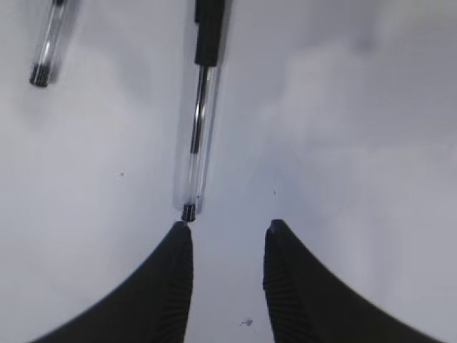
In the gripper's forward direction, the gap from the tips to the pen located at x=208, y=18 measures 6.2 cm.
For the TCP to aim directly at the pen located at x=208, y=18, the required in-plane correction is 0.6 cm left and 6.5 cm up.
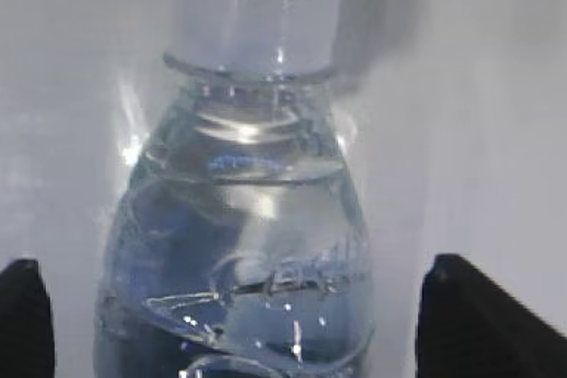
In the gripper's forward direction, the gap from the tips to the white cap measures 6.1 cm.
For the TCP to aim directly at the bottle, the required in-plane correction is 0.1 cm right and 1.4 cm down.
